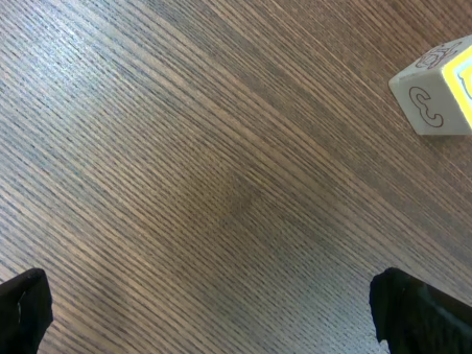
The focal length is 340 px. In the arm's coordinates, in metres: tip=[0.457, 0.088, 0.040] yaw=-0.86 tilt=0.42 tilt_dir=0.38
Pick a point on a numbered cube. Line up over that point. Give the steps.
Numbered cube: at (463, 84)
Spot straight below the gripper: (197, 236)
Error right in the picture ≈ 0.097 m
Error up in the picture ≈ 0.064 m
Picture right, in the arm's axes = (cos(yaw), sin(yaw)) = (cos(-0.86), sin(-0.86)) = (0.652, -0.758)
Picture up, in the arm's axes = (-sin(yaw), cos(yaw)) = (0.758, 0.652)
Move = error right × picture right + error up × picture up = 0.097 × (0.652, -0.758) + 0.064 × (0.758, 0.652) = (0.112, -0.032) m
Goal = tip + move = (0.457, 0.088) + (0.112, -0.032) = (0.569, 0.056) m
Length of the move = √(0.112² + (-0.032)²) = 0.116 m
Lined up already (within 0.02 m)? 0.116 ≥ 0.02, so no
